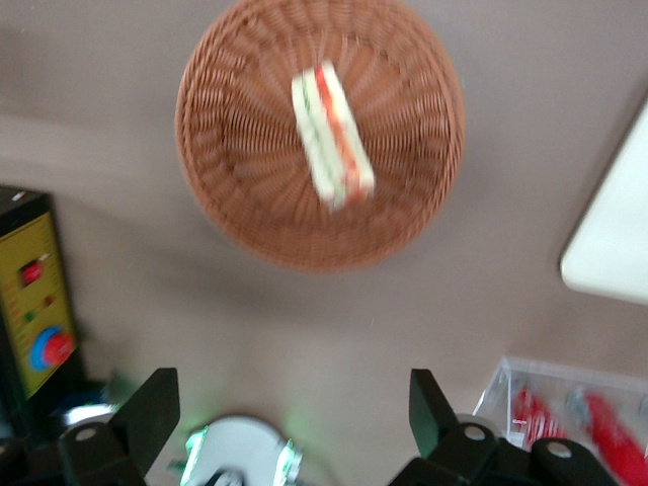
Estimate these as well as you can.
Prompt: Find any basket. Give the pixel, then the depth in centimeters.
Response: [232, 162], 46.0 centimetres

